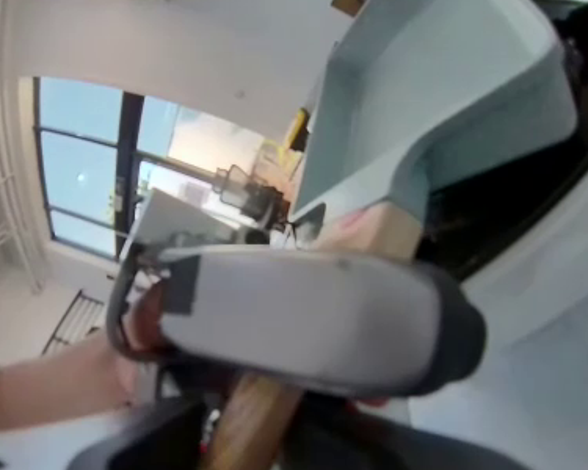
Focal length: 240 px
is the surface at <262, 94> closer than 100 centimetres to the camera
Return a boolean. false
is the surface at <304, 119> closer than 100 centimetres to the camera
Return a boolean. false
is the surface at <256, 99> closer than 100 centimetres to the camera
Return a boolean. false
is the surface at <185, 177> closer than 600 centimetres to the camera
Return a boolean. true
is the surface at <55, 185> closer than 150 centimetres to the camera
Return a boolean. false
